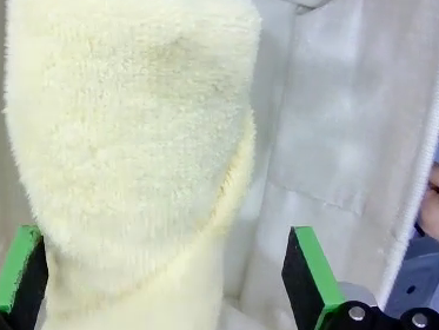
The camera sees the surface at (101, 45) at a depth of 96 mm.
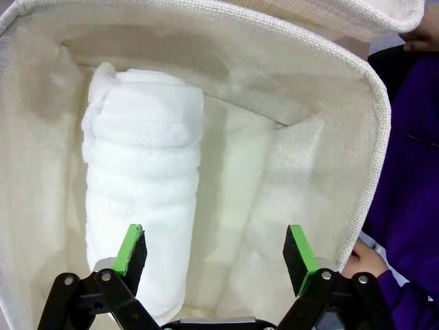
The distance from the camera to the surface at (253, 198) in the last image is 232 mm.
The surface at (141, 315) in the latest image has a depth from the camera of 67 mm.
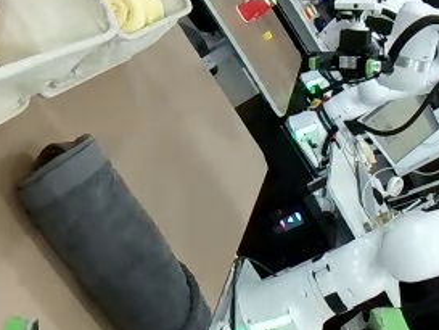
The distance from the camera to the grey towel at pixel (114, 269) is 472 mm.
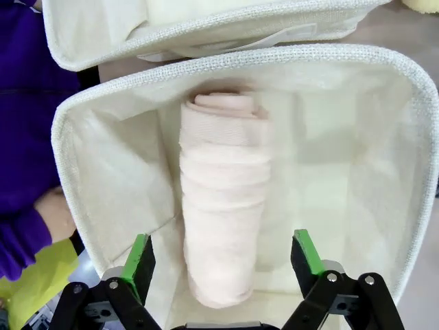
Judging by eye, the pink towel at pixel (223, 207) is 193 mm from the camera.
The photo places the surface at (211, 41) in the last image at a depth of 148 mm.
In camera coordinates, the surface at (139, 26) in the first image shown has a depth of 94 mm.
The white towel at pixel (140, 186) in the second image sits 148 mm from the camera.
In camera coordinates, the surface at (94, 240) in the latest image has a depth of 175 mm.
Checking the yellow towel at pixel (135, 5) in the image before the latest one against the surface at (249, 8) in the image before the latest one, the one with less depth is the yellow towel at pixel (135, 5) in the image before the latest one.
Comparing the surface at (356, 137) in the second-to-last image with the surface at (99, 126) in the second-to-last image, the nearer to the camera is the surface at (99, 126) in the second-to-last image.
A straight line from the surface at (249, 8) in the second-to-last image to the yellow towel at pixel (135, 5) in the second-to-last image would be 1668 mm long.
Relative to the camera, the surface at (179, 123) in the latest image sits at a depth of 244 mm.
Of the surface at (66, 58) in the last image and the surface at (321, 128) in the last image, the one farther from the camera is the surface at (321, 128) in the last image.
